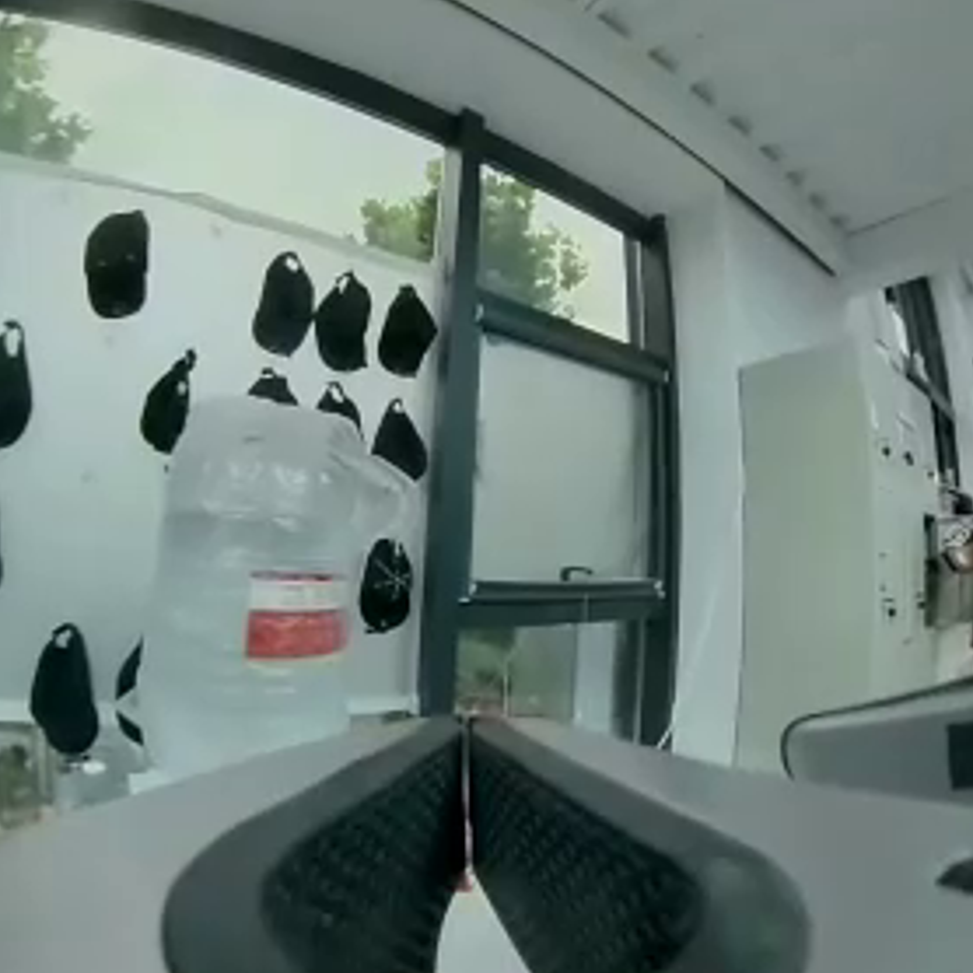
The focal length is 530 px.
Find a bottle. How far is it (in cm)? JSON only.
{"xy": [260, 603], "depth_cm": 55.7}
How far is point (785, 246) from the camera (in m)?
2.09
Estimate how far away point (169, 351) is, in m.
1.09
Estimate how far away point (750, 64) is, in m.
1.48
